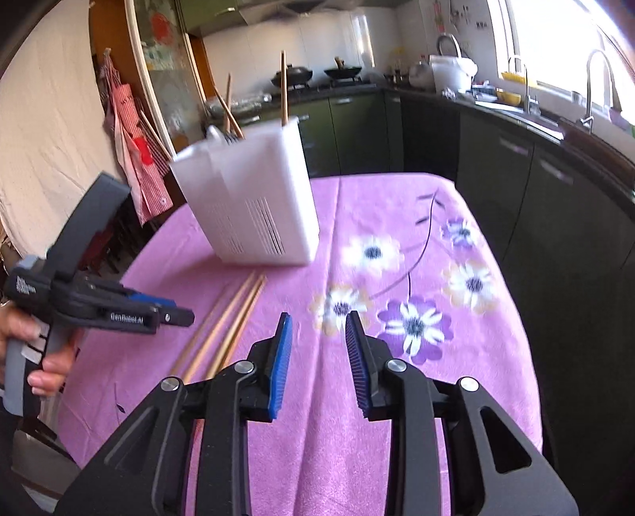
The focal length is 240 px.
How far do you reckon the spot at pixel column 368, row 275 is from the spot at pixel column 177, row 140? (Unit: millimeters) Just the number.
1379
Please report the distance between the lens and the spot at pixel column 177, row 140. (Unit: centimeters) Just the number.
110.0
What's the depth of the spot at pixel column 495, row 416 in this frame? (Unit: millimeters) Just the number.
49
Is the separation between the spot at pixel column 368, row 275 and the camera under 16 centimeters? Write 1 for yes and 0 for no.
0
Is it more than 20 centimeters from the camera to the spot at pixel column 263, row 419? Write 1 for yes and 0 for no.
0
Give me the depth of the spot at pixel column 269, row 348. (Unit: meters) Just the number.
0.096
